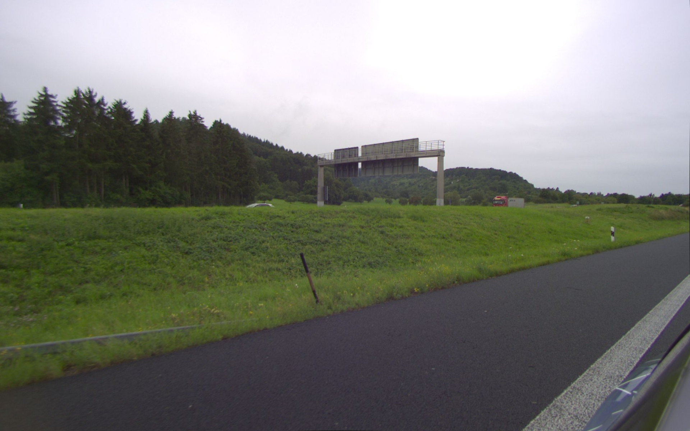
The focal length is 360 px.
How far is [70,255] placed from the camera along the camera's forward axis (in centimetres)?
735

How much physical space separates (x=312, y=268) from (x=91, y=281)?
4.76 metres

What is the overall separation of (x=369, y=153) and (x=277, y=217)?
35.4 m

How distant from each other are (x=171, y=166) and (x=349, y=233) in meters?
61.2

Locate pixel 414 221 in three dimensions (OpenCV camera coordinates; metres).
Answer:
(3.61, 0.49, 17.38)

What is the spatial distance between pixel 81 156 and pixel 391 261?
177ft

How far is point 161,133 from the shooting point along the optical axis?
63.6m

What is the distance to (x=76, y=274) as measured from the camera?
22.4 ft

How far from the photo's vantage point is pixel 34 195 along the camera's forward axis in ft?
143

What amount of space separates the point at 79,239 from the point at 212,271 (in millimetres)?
3038

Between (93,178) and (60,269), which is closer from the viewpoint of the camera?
(60,269)

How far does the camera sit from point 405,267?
10.4 meters

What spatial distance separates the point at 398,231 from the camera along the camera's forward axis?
14.6 meters

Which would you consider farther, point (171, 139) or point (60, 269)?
point (171, 139)

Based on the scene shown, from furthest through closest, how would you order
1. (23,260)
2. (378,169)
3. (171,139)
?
(171,139) → (378,169) → (23,260)

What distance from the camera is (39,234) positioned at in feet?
25.1

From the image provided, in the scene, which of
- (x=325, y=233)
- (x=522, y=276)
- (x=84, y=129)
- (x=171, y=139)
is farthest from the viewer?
(x=171, y=139)

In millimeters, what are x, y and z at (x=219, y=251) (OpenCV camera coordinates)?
(-3113, 991, 9195)

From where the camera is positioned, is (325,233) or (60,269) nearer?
(60,269)

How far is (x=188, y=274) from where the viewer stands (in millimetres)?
7685

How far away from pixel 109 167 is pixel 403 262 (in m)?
59.3

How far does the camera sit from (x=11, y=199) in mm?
41468

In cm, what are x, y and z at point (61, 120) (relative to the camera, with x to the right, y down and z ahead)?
(-3642, -1142, 4653)
